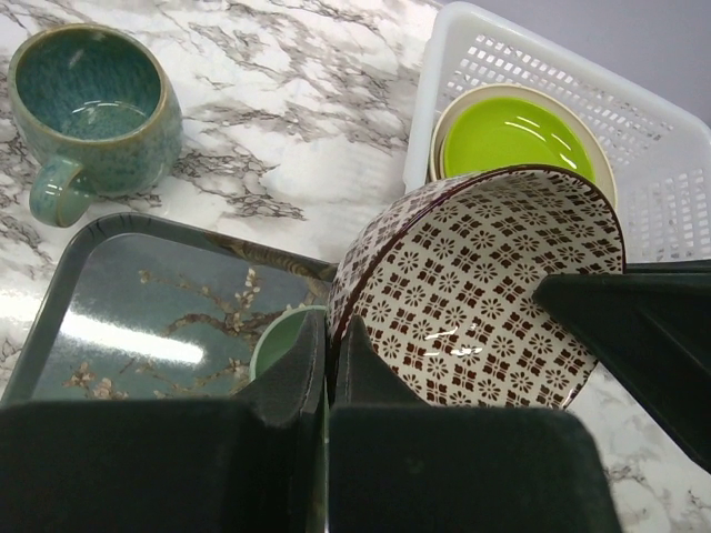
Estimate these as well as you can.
> What is the fingertip distance to the dark teal handled mug at pixel (92, 97)? Answer in m.
0.326
> What's the along-axis gap between the gripper tips and the grey tray at pixel (157, 310)? Answer in m.
0.109
> How far forward must the end effector still travel before its fingertips draw even with the patterned bowl at pixel (440, 277)? Answer in m.
0.037
> The grey tray at pixel (157, 310), left of the hand or right of it?
left
